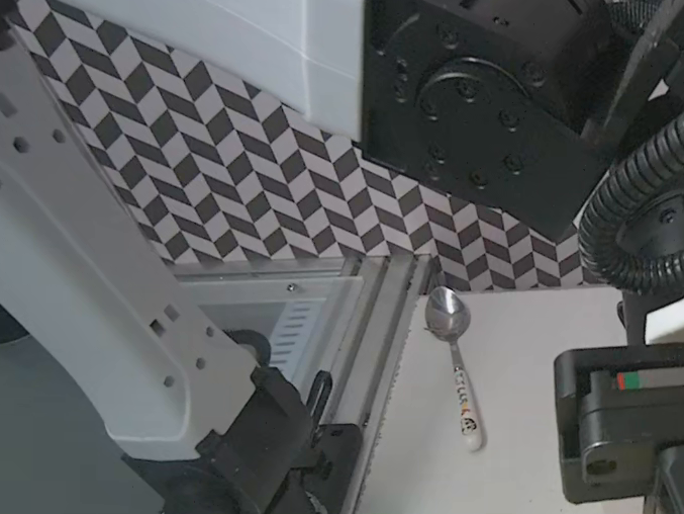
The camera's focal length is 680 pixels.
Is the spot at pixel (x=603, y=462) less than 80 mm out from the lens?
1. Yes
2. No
2

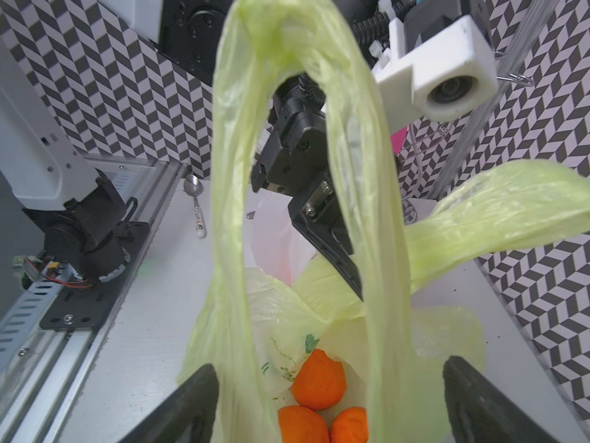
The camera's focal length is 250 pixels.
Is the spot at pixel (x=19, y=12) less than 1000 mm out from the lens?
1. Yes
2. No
1

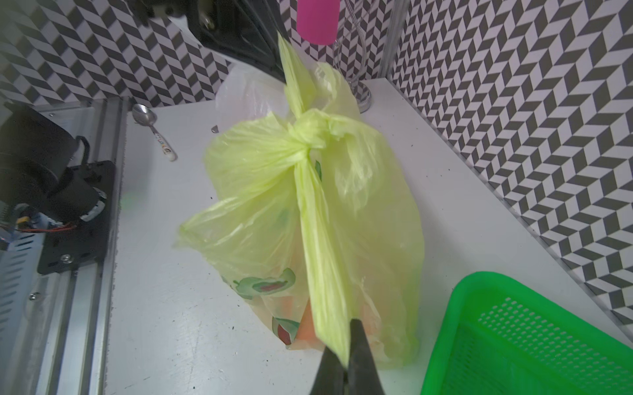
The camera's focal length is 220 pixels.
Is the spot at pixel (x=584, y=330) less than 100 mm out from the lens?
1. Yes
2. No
2

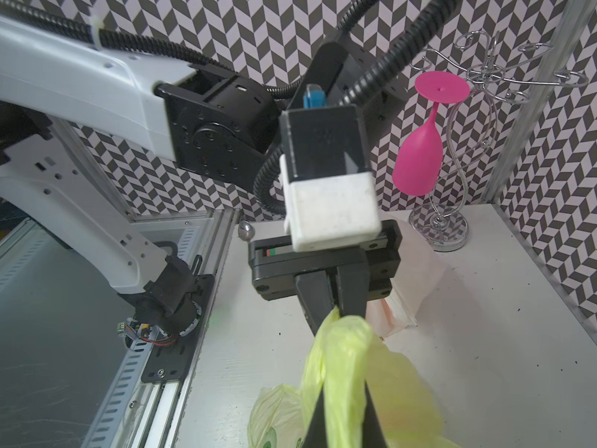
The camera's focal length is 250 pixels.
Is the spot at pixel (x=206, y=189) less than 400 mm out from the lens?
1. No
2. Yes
1

